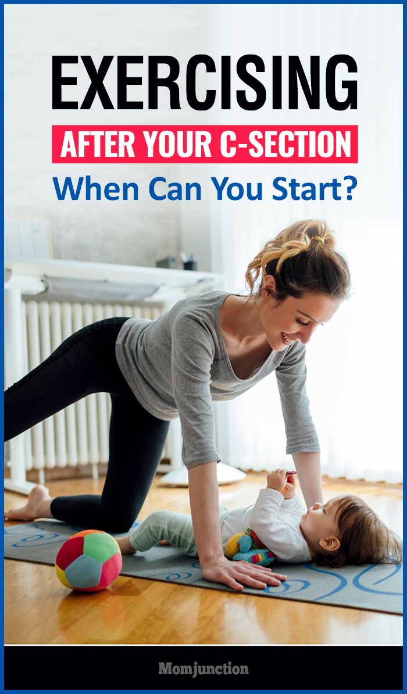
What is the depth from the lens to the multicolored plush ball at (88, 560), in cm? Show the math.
Opposite edges: (55, 560), (122, 560)
True size across the view ~ 12.8 cm
Apparent size = 122 - 55 = 67 px
Focal length ~ 640 px
Distance = focal length * true size / apparent size = 640 * 12.8 / 67 = 122.3 cm
